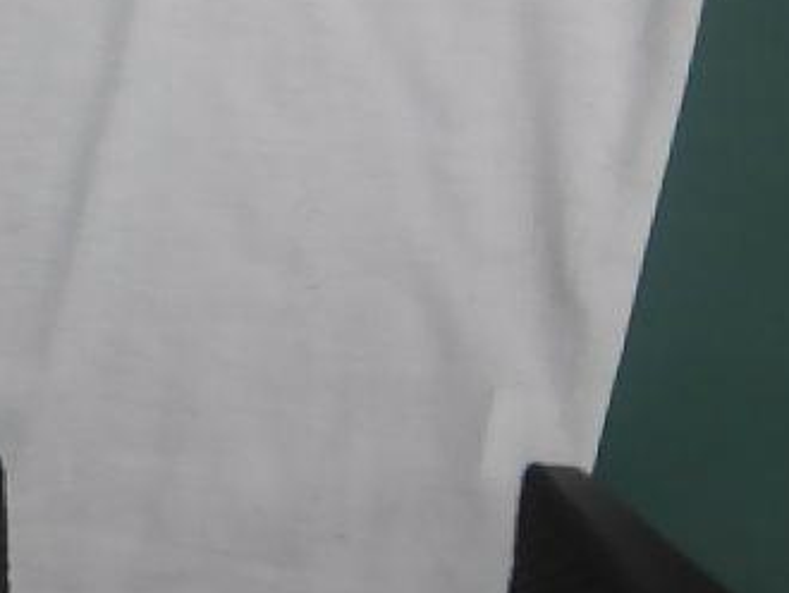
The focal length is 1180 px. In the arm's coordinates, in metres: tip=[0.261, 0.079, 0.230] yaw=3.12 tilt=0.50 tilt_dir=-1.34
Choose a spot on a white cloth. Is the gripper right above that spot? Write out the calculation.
White cloth: pixel (144, 108)
Going straight down, the gripper lands at: (335, 454)
Offset right in the picture ≈ -0.047 m
Offset up in the picture ≈ 0.080 m
Picture right, in the arm's axes = (cos(yaw), sin(yaw)) = (cos(3.12), sin(3.12)) = (-1.000, 0.022)
Picture up, in the arm's axes = (-sin(yaw), cos(yaw)) = (-0.022, -1.000)
Move = offset right × picture right + offset up × picture up = -0.047 × (-1.000, 0.022) + 0.080 × (-0.022, -1.000) = (0.045, -0.081) m
Goal = tip + move = (0.261, 0.079) + (0.045, -0.081) = (0.306, -0.002) m
Distance to move = √(0.045² + (-0.081)²) = 0.093 m
Lined up (within 0.02 m)? 0.093 ≥ 0.02, so no
